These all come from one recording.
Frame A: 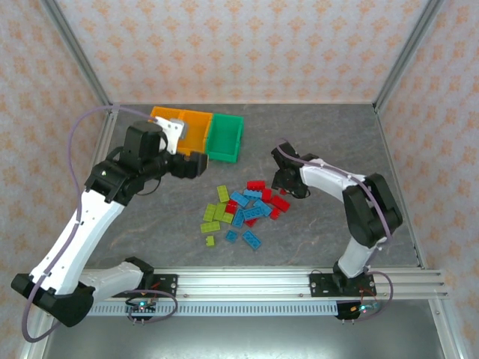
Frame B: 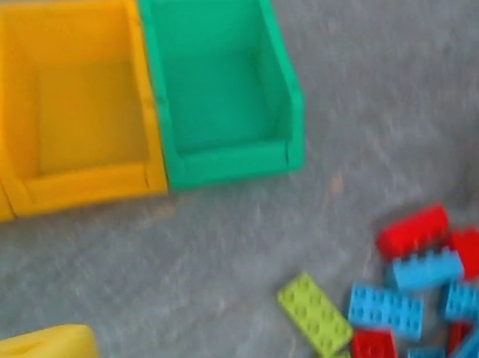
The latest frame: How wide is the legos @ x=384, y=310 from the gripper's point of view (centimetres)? 3.3
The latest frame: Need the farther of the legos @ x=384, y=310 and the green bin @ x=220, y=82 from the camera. green bin
